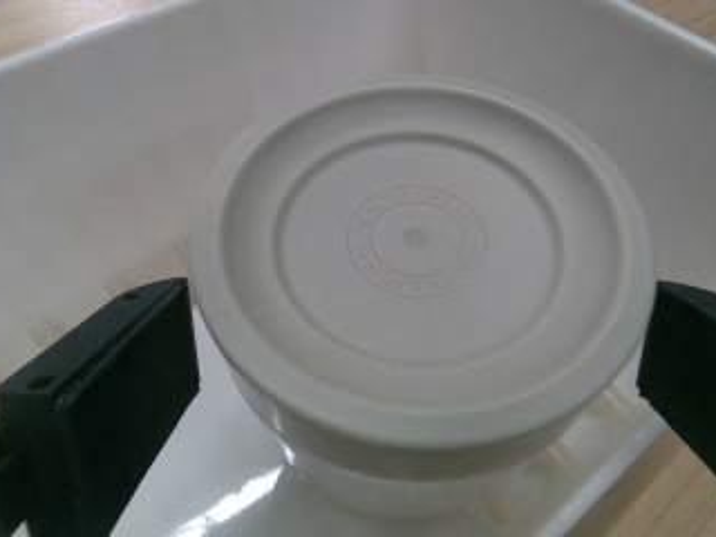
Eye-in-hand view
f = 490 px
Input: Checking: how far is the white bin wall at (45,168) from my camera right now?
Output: 5.0 in
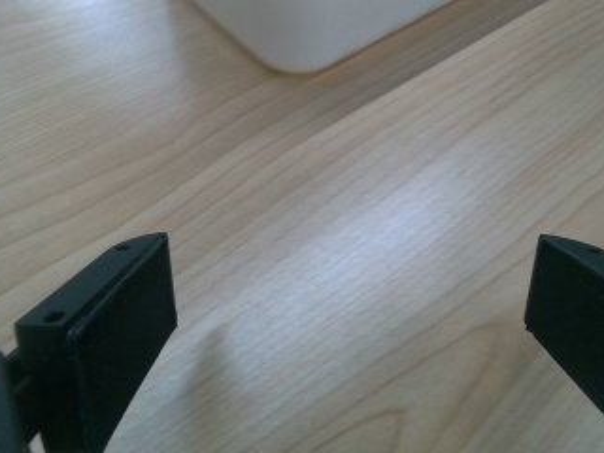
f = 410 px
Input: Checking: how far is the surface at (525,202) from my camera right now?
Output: 5.7 in
